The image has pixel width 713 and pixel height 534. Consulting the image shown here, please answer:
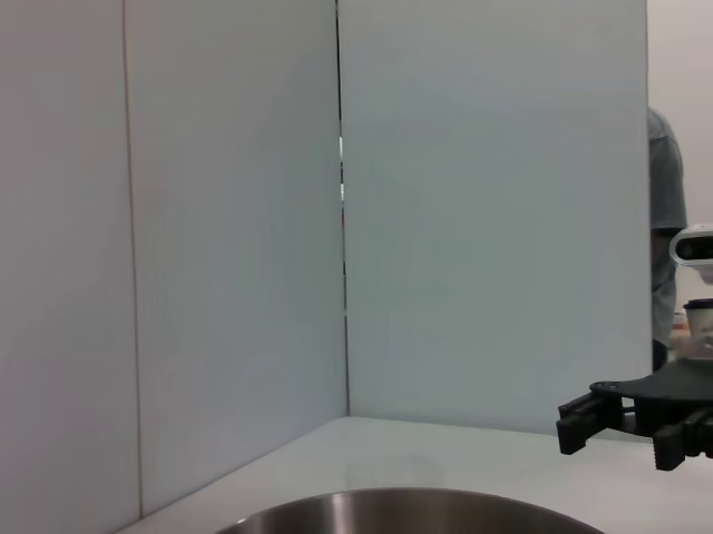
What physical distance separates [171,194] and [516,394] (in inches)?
19.21

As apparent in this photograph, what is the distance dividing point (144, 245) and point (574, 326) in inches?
19.89

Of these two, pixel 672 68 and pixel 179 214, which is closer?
pixel 179 214

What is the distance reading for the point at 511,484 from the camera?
2.172 ft

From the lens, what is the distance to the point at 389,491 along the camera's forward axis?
15.95 inches

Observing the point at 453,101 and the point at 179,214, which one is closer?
the point at 179,214

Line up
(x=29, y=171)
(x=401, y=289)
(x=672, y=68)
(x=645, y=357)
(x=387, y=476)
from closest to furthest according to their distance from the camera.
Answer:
(x=29, y=171) < (x=387, y=476) < (x=645, y=357) < (x=401, y=289) < (x=672, y=68)

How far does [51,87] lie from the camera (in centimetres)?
53.2

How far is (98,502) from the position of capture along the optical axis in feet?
1.887

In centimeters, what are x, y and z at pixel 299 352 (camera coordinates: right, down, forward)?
(-6.2, 10.4, 85.2)

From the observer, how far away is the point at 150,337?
2.055 feet

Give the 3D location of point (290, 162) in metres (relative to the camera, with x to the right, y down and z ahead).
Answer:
(-0.072, -0.131, 0.830)

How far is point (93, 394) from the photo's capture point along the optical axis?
56.9cm

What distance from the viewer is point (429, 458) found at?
0.745m

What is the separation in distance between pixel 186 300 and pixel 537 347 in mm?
432

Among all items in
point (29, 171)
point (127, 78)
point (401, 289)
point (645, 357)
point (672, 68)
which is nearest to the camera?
point (29, 171)

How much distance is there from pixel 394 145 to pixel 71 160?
0.463m

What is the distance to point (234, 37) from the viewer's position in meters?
0.733

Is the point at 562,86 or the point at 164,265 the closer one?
the point at 164,265

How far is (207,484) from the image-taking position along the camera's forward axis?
695 mm

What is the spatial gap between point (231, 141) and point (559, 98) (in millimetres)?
387

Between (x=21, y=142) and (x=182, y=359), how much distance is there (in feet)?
0.829

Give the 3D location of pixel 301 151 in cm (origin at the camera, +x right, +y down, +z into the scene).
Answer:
(-6.0, -14.9, 85.3)
